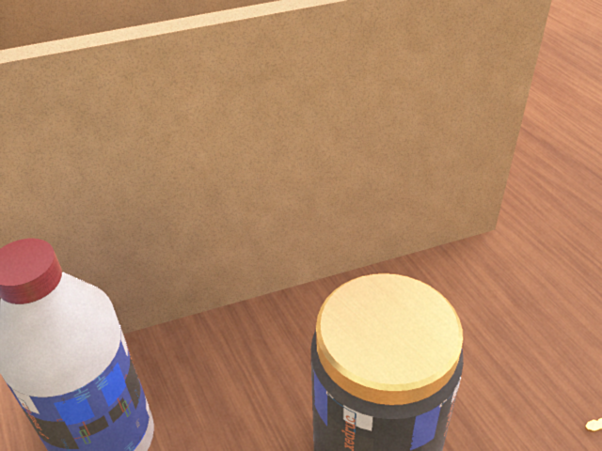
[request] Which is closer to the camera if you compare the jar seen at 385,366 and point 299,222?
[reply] the jar seen at 385,366
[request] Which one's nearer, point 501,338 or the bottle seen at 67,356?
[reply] the bottle seen at 67,356
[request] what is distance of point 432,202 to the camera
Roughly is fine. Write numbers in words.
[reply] nineteen inches
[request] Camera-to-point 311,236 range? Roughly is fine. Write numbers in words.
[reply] eighteen inches
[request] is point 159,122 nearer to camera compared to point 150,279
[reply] yes
